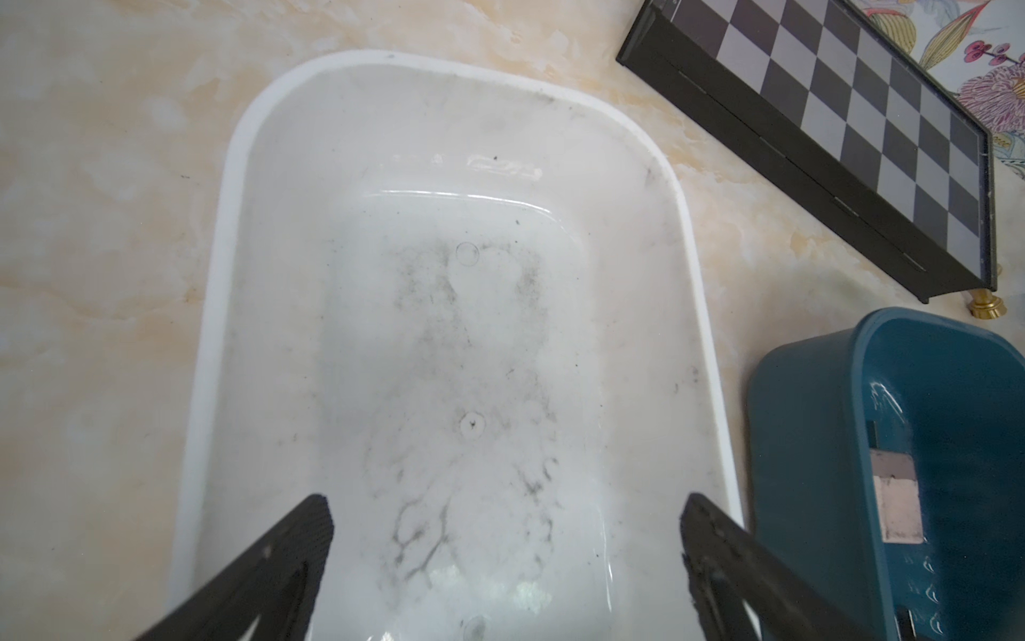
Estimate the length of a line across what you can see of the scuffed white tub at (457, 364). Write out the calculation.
True size: about 16.5 cm
Opposite edges: (202, 325), (721, 394)
Size in the image = sqrt((721 - 202)^2 + (394 - 325)^2) = 524 px
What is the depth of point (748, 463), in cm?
20.9
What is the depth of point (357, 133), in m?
0.146
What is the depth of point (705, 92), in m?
0.238
